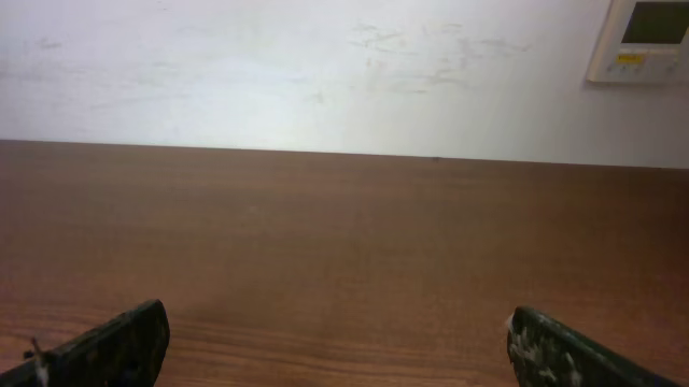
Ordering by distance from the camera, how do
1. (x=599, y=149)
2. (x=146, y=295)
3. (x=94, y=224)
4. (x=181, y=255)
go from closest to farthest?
(x=146, y=295), (x=181, y=255), (x=94, y=224), (x=599, y=149)

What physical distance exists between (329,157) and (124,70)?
37.9cm

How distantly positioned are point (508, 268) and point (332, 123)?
36.6 centimetres

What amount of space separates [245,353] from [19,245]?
1.033 ft

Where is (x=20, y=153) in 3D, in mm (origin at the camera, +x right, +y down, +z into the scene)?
(-569, -71, 615)

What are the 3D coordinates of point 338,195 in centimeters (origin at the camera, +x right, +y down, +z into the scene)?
(-0.4, 0.3, 49.8)

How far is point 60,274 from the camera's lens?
1.146 ft

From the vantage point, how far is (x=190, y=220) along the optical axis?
437 millimetres

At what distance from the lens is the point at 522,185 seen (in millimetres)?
533

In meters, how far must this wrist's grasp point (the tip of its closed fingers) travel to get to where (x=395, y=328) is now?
0.224

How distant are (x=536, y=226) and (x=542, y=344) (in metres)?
0.409

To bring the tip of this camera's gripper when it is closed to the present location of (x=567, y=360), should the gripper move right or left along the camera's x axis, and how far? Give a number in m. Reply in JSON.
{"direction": "right", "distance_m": 0.046}

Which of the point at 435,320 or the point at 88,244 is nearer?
the point at 435,320

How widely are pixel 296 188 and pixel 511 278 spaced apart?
0.302 m

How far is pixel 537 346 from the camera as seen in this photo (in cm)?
8.1

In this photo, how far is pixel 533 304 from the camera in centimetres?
32.3

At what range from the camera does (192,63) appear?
0.575 meters

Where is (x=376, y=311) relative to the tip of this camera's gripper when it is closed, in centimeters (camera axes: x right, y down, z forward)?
(3.1, 7.2, 22.0)

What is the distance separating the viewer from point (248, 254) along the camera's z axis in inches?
15.01

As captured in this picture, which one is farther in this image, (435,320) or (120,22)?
(120,22)

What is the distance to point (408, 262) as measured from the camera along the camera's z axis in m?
0.374

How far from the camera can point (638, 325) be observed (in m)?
0.305

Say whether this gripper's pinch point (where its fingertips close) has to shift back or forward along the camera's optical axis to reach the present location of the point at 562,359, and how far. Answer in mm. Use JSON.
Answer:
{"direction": "back", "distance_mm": 23}

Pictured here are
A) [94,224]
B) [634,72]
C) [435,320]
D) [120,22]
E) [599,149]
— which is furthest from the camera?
[599,149]

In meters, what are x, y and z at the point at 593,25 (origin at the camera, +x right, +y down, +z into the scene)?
(0.367, -0.244, 0.504)

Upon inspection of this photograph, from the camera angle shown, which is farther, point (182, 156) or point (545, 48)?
point (182, 156)

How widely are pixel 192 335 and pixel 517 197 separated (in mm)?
445
